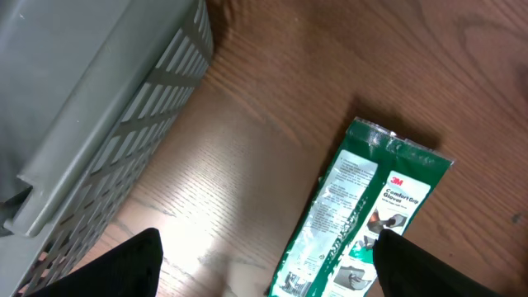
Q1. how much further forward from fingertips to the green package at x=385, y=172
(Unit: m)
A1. approx. 0.224 m

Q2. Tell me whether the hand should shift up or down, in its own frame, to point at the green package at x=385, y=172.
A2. down

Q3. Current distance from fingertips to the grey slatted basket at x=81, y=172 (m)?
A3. approx. 0.116 m

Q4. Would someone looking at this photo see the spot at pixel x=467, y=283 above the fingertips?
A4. no

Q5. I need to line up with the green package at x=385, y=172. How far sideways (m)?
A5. 0.153 m to the right

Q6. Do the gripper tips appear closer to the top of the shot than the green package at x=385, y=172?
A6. no

